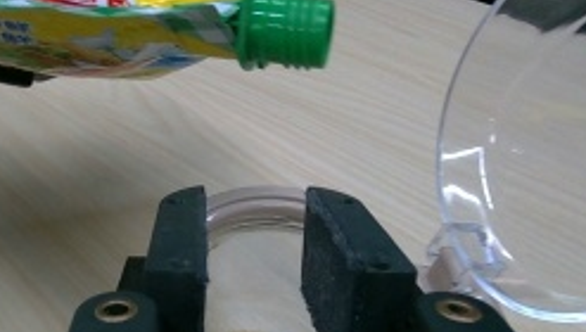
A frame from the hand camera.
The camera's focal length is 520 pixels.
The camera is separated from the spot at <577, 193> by 0.34 m.
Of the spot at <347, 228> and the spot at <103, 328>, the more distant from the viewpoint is the spot at <347, 228>.
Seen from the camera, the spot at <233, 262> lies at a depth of 0.19 m.
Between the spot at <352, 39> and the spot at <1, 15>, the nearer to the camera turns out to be the spot at <1, 15>.
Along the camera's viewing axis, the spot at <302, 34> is 0.12 m out.
